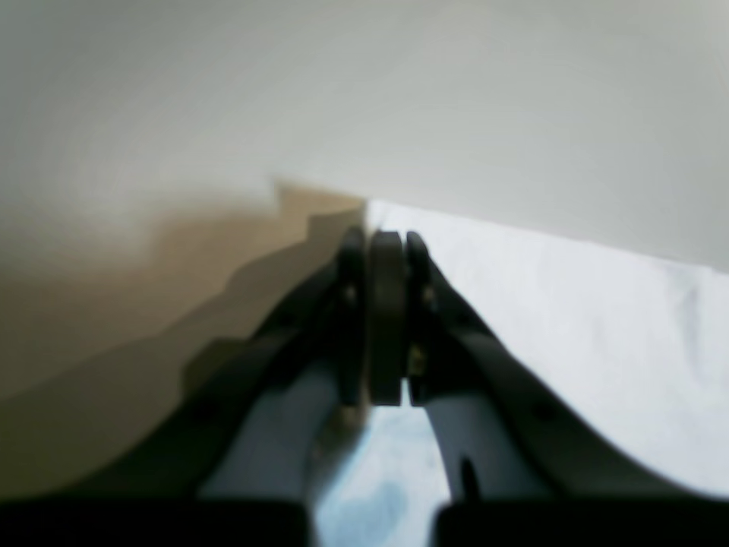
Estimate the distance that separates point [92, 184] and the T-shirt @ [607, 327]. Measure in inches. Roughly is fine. 7
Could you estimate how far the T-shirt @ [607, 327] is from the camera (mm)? 155
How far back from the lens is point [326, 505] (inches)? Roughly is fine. 5
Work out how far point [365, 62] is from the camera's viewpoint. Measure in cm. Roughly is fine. 12
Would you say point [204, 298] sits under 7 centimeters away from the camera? no
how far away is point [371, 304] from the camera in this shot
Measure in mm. 97
